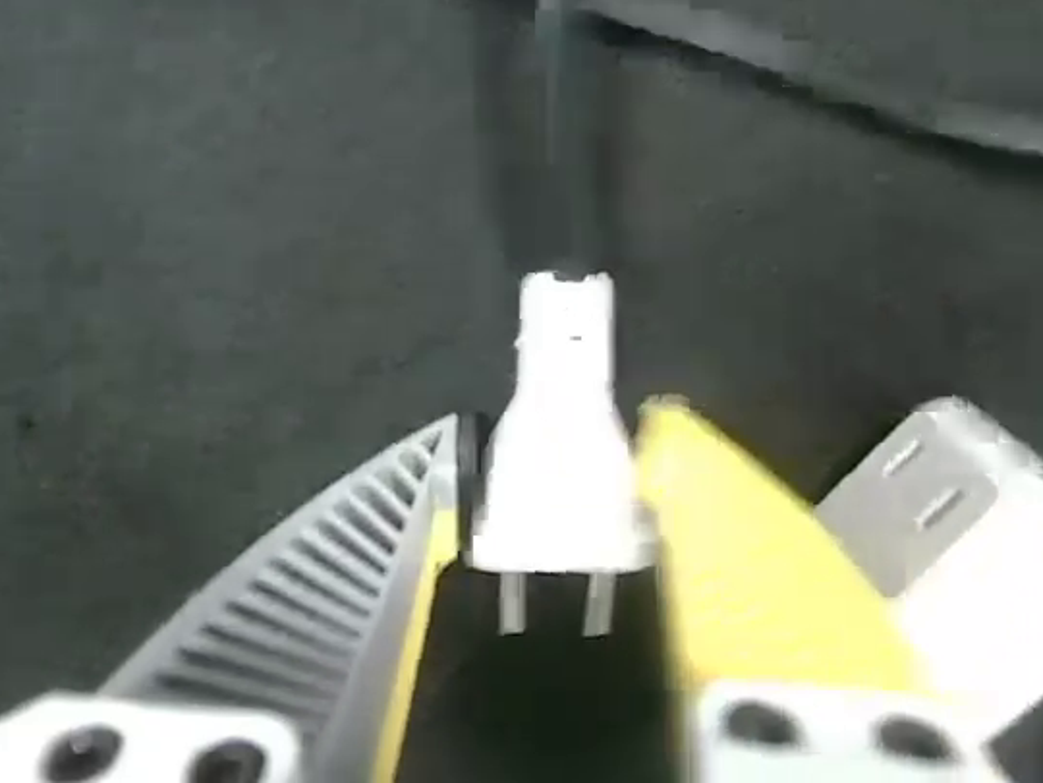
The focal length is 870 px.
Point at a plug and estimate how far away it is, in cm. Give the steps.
Location: (561, 360)
Edges: (560, 573), (573, 280)
Size in the image = sqrt((573 - 560)^2 + (573 - 280)^2) = 293 px
Physical size: about 3.8 cm
Depth = focal length * physical size / size in the image = 870 * 3.8 / 293 = 11.3 cm
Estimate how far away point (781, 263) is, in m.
0.118
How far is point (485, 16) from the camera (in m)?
0.111
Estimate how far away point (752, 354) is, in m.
0.120
